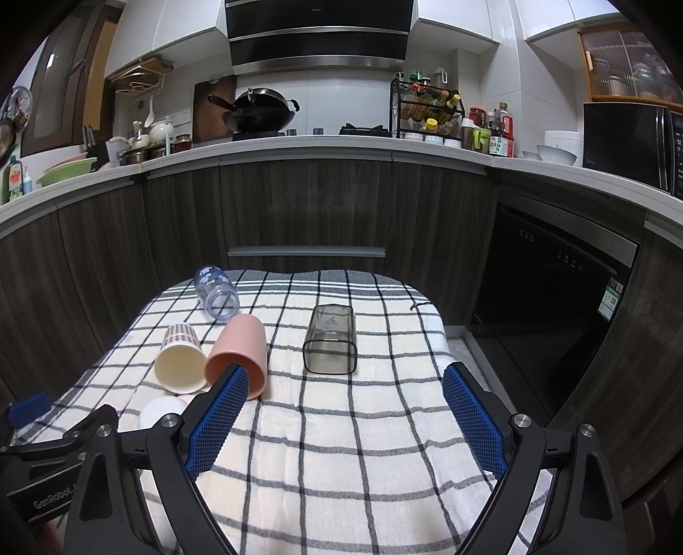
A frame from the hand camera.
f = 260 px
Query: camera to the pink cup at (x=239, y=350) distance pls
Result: 261 millimetres
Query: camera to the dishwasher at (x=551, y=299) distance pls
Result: 552 millimetres
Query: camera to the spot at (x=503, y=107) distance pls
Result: 690 millimetres
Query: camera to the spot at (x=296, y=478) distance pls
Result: 201 millimetres
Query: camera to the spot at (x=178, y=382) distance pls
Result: 273 millimetres
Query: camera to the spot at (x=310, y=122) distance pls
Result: 1169 millimetres
